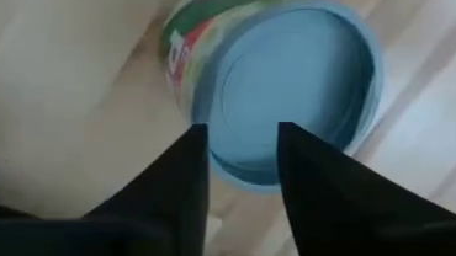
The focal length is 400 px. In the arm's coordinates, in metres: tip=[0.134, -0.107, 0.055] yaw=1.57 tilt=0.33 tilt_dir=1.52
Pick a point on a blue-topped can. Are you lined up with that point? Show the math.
Blue-topped can: at (282, 86)
Going straight down, the gripper lands at: (225, 121)
Gap right in the image ~ 0.019 m
Gap up in the image ~ 0.008 m
Image right, in the arm's axes = (cos(yaw), sin(yaw)) = (cos(1.57), sin(1.57)) = (0.001, 1.000)
Image up, in the arm's axes = (-sin(yaw), cos(yaw)) = (-1.000, 0.001)
Move = gap right * image right + gap up * image up = 0.019 * (0.001, 1.000) + 0.008 * (-1.000, 0.001) = (-0.008, 0.019) m
New position = tip + move = (0.134, -0.107) + (-0.008, 0.019) = (0.126, -0.088) m
Length of the move = sqrt((-0.008)**2 + 0.019**2) = 0.021 m
Lined up (within 0.02 m)? 0.021 >= 0.02, so no
